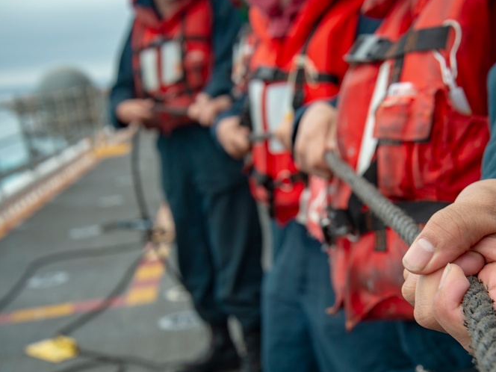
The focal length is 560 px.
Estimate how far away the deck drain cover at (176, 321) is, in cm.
285.0
